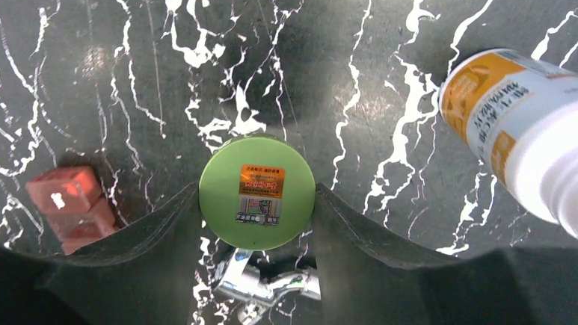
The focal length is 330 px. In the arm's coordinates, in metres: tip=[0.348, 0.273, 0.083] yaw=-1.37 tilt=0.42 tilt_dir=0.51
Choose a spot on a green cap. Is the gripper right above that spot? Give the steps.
Green cap: at (257, 187)
Going straight down, the gripper lands at: (257, 190)
Offset right in the image ≈ 0.001 m
Offset up in the image ≈ 0.011 m
Image right, in the arm's axes = (cos(yaw), sin(yaw)) = (cos(-1.37), sin(-1.37)) = (0.199, -0.980)
Image up, in the arm's axes = (-sin(yaw), cos(yaw)) = (0.980, 0.199)
Move = offset right × image right + offset up × image up = 0.001 × (0.199, -0.980) + 0.011 × (0.980, 0.199) = (0.011, 0.001) m
New position = tip + move = (0.348, 0.273) + (0.011, 0.001) = (0.359, 0.274) m
Distance to move = √(0.011² + 0.001²) = 0.011 m
Lined up (within 0.02 m)? 0.011 < 0.02, so yes
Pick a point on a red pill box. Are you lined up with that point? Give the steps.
Red pill box: at (66, 190)
Going straight down, the gripper lands at: (257, 190)
Offset right in the image ≈ -0.138 m
Offset up in the image ≈ -0.041 m
Image right, in the arm's axes = (cos(yaw), sin(yaw)) = (cos(-1.37), sin(-1.37)) = (0.199, -0.980)
Image up, in the arm's axes = (-sin(yaw), cos(yaw)) = (0.980, 0.199)
Move = offset right × image right + offset up × image up = -0.138 × (0.199, -0.980) + (-0.041) × (0.980, 0.199) = (-0.068, 0.127) m
New position = tip + move = (0.348, 0.273) + (-0.068, 0.127) = (0.280, 0.400) m
Distance to move = √((-0.068)² + 0.127²) = 0.144 m
Lined up (within 0.02 m)? 0.144 ≥ 0.02, so no
